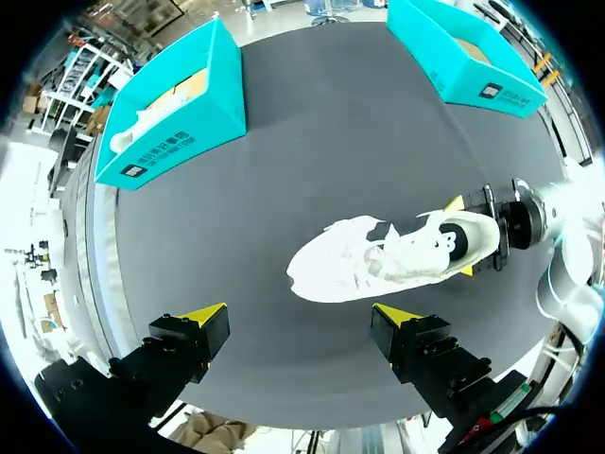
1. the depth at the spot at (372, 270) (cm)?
Around 21.1 cm
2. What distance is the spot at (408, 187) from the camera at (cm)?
Around 27.6 cm
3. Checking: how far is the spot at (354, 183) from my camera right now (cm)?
Around 29.3 cm
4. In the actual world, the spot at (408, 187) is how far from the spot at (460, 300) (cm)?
Around 22.1 cm
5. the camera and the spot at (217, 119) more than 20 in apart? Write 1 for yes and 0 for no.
0
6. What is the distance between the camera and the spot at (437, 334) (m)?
Around 0.057 m
